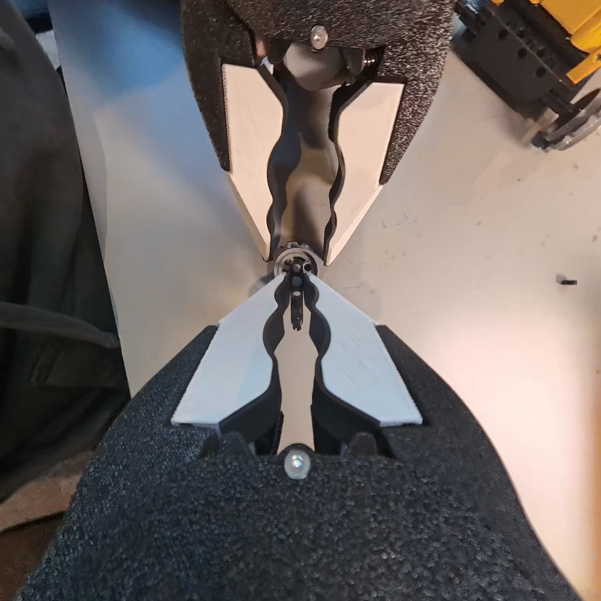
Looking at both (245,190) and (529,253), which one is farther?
(529,253)

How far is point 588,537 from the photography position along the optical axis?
0.677 feet

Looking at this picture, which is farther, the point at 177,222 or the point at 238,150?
the point at 177,222

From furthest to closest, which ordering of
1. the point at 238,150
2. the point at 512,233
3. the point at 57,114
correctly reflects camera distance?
the point at 512,233 → the point at 57,114 → the point at 238,150

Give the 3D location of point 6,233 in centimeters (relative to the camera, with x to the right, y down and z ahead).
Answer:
(-15.3, -3.5, 13.2)

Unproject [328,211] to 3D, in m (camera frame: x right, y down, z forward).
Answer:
(0.020, -0.065, 0.182)

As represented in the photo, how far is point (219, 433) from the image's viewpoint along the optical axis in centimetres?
6.2

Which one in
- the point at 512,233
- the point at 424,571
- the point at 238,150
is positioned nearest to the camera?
the point at 424,571

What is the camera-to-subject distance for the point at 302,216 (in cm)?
18.2

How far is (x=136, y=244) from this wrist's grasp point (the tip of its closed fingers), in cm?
12.3

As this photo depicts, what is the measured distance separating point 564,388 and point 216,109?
0.977 feet

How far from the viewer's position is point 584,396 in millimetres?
198

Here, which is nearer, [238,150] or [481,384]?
[238,150]

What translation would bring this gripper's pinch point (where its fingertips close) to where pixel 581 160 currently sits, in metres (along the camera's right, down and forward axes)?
(0.206, -0.088, 0.032)

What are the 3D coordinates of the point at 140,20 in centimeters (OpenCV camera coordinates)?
(-10.7, -18.7, 16.9)

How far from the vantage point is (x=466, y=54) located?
6.65 inches

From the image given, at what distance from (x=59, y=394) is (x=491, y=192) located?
33.0 centimetres

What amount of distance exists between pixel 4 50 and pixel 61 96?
0.027 meters

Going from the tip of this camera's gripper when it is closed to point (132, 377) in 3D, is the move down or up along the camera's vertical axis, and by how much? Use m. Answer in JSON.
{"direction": "down", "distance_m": 0.071}

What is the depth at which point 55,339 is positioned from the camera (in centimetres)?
15.3

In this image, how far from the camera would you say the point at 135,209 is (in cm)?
17.7

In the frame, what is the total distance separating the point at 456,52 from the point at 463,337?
0.203 metres

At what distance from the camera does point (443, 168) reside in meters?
0.182

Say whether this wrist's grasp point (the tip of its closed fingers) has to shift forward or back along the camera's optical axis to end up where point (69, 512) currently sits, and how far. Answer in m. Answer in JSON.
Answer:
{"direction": "back", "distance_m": 0.104}

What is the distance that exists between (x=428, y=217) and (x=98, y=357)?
0.258m

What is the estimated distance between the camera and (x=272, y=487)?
4.8cm

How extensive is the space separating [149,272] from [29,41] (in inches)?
5.76
